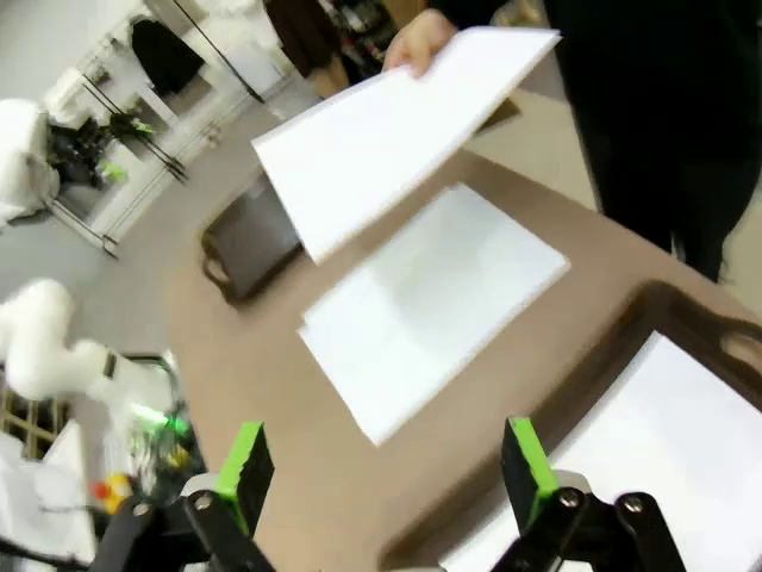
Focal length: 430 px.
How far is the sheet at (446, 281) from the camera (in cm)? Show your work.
Actual span ≈ 29.9 cm
Edges: (335, 386), (512, 221)
Span in pixels = √((512 - 335)² + (386 - 221)²) = 242 px
Distance from the camera = focal length × actual span / span in pixels = 430 × 29.9 / 242 = 53.1 cm
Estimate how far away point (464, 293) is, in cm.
49.4
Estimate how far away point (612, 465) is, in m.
0.316
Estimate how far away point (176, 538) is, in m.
0.084
